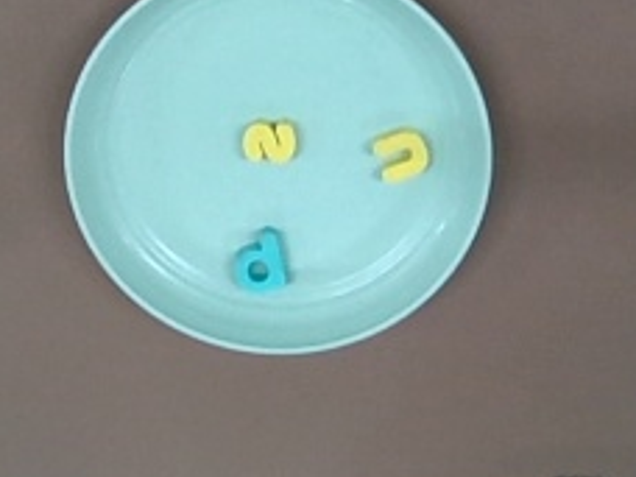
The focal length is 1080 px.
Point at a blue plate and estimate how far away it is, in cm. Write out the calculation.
Position in the image: (249, 244)
Endpoints: (65, 154), (489, 154)
Apparent span = 489 − 65 = 424 px
Physical span ≈ 19.7 cm
Distance = focal length × physical span / apparent span = 1080 × 19.7 / 424 = 50.2 cm
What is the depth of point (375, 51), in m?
0.504
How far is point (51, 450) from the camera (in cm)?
58.4
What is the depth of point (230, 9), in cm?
49.8
